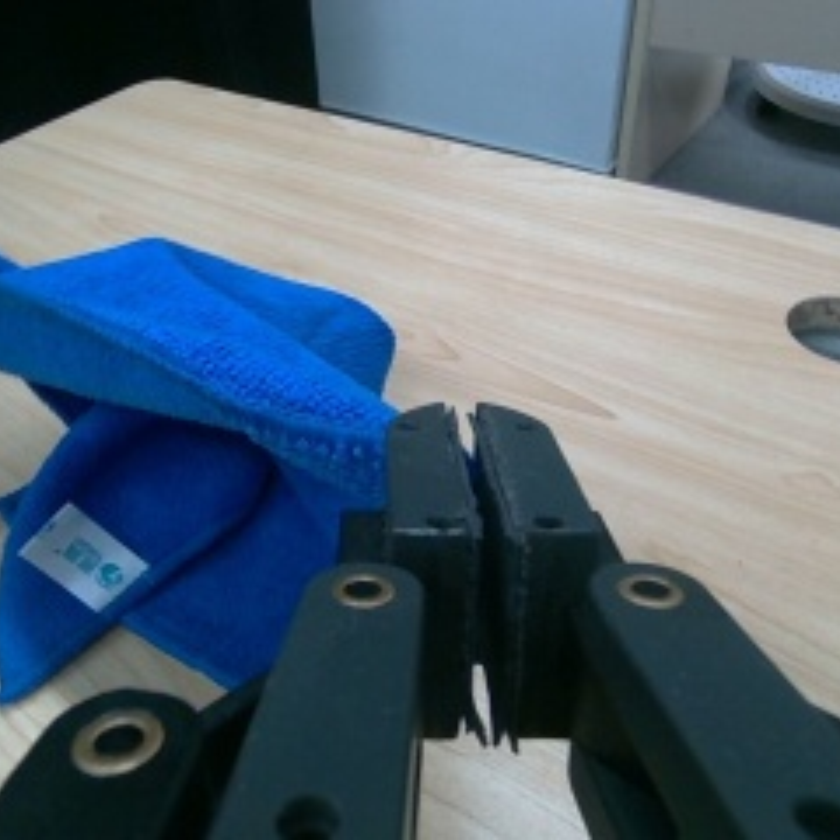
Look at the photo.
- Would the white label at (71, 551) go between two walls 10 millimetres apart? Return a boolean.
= false
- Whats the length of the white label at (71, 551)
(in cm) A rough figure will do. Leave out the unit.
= 3
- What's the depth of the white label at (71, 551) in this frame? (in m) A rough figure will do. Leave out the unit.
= 0.24
